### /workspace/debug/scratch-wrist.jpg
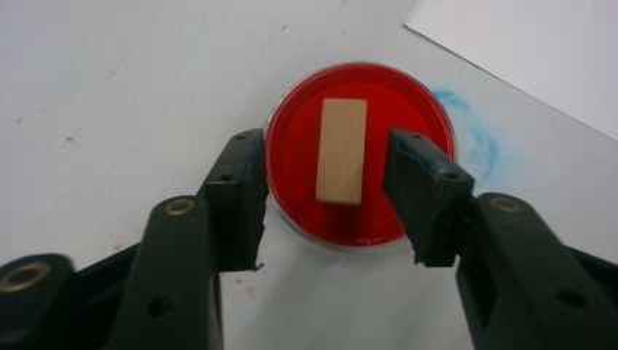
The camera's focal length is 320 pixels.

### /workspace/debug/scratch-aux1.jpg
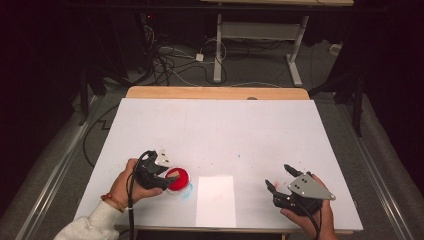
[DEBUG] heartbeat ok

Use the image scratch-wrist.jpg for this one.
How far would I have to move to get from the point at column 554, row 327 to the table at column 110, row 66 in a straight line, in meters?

0.20

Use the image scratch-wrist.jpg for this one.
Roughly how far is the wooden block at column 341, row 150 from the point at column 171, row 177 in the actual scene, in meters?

0.09

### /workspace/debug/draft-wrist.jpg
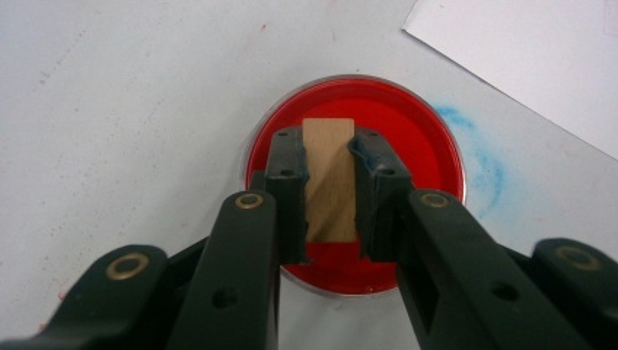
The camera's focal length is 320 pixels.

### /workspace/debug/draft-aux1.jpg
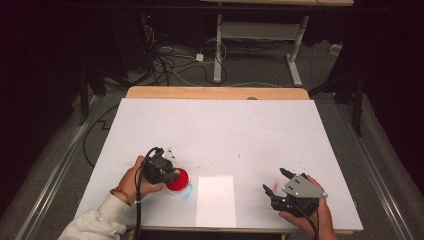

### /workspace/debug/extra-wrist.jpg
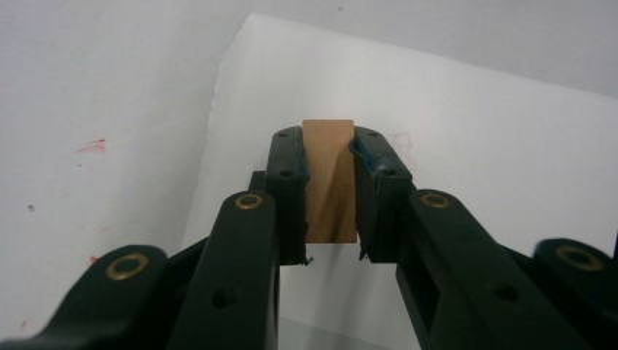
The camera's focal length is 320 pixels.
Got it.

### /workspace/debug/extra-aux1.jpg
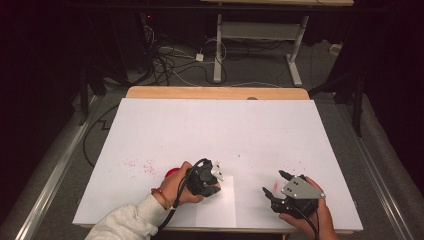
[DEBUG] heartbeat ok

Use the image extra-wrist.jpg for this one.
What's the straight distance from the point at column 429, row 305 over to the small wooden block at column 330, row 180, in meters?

0.04

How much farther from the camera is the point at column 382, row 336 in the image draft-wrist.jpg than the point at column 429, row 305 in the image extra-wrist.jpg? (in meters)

0.05

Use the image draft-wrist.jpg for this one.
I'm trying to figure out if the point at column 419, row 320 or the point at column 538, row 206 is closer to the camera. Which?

point at column 419, row 320

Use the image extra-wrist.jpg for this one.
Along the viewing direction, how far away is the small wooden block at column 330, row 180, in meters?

0.10

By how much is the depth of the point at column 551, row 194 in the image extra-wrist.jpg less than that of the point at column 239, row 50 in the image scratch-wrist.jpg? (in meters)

0.04

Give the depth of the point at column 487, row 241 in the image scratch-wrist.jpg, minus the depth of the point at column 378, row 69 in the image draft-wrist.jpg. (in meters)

-0.06

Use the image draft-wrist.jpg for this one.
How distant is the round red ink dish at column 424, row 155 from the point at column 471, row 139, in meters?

0.03

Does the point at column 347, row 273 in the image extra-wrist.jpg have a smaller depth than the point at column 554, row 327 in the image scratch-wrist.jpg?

no

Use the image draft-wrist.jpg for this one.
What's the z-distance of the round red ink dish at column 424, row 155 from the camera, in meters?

0.11

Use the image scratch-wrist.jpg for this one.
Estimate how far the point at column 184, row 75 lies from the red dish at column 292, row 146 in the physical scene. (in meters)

0.07

